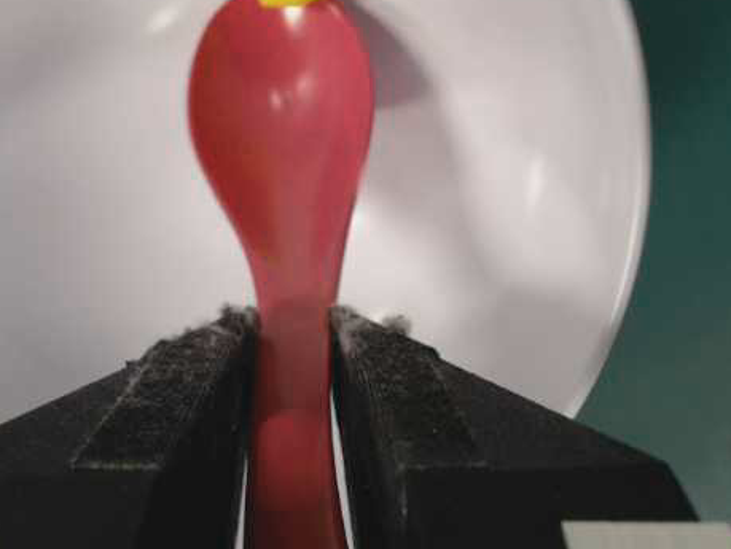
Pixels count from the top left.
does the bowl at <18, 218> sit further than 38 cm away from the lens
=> No
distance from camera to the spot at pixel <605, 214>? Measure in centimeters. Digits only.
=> 17.8
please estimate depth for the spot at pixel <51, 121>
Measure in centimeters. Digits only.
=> 22.8
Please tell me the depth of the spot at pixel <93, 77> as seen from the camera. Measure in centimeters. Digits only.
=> 22.8
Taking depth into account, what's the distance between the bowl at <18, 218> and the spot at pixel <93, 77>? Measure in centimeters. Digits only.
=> 3.6
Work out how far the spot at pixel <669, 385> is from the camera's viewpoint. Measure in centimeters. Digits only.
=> 23.9
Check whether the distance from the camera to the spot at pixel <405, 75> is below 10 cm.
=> No
